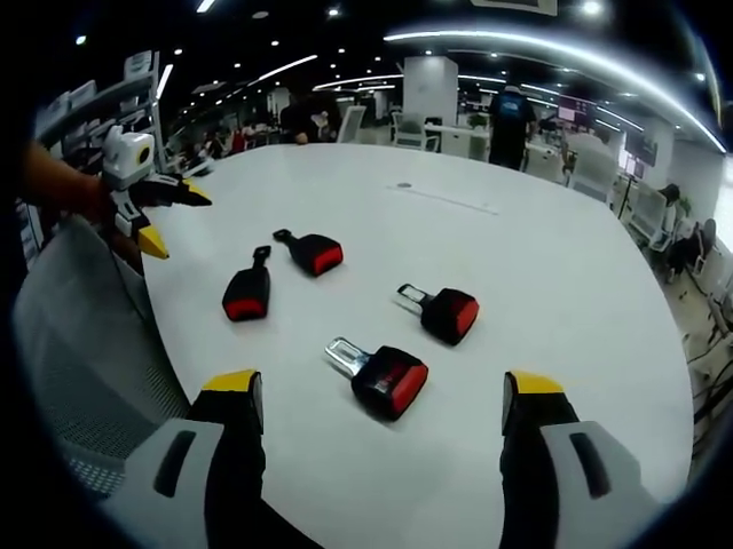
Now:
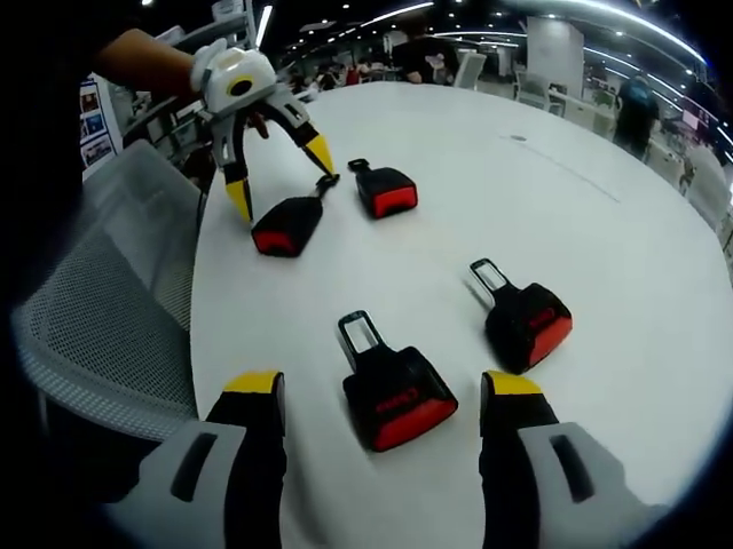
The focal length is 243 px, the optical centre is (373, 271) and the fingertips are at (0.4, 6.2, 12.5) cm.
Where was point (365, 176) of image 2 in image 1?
[295, 244]
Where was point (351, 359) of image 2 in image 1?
[344, 370]
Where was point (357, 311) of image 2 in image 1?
[335, 338]
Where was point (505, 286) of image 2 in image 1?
[425, 297]
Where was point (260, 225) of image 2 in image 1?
[227, 297]
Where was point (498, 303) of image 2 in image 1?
[424, 308]
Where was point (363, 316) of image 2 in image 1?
[341, 340]
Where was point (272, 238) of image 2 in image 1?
[241, 305]
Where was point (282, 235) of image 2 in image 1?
[253, 300]
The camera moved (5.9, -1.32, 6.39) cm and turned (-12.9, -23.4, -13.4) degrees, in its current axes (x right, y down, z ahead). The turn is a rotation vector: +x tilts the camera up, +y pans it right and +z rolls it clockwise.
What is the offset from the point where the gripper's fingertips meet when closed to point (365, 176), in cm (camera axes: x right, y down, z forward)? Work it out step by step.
Match in image 1: (295, 244)
Lens distortion: small
With the camera's turn undone = (295, 244) rotated by (12.9, 23.4, 13.4) degrees = (410, 182)
Disparity in x = 410 − 365 = 45 px
Pixels from centre = 410 − 373 = 37 px
Depth = (focal length × move right − pixels from centre × move ahead) ÷ disparity = (243 × 5.9 − 37 × 6.39) ÷ 45 = (1433.7 − 236.43) ÷ 45 = 1197.27 ÷ 45 = 26.6 cm
Right of the camera ≈ -0.8 cm
Down from the camera ≈ -11.0 cm
Offset = (right, down, depth) − fingertips = (-0.8, -11.0, 26.6) − (0.4, 6.2, 12.5) = (-1.2, -17.2, 14.1) cm
Between the fingers? no
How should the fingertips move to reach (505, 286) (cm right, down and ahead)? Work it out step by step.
Match in image 1: (425, 297)
Lens distortion: too large to triangulate
Depth ≈ 15.3 cm
Right of the camera ≈ 9.3 cm
Down from the camera ≈ 1.1 cm
Offset = (right, down, depth) − fingertips = (9.3, 1.1, 15.3) − (0.4, 6.2, 12.5) = (8.9, -5.1, 2.8) cm
Between the fingers? no
